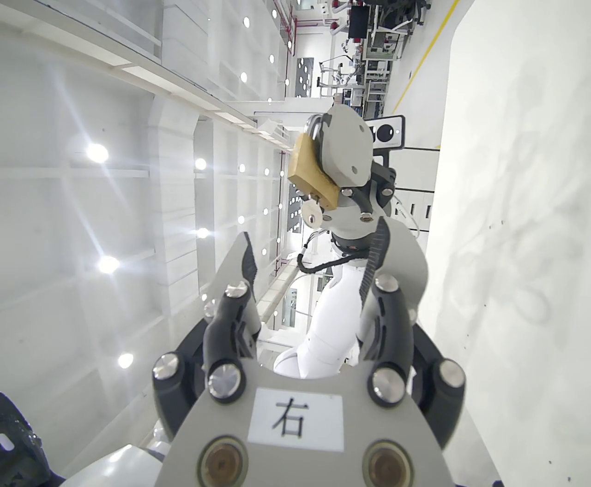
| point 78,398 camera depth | 2.72 metres |
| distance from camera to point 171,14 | 3.35 metres |
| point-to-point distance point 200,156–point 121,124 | 1.57 metres |
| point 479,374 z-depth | 0.28 metres |
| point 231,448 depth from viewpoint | 0.05 metres |
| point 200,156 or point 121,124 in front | point 121,124 |
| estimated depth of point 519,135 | 0.25 metres |
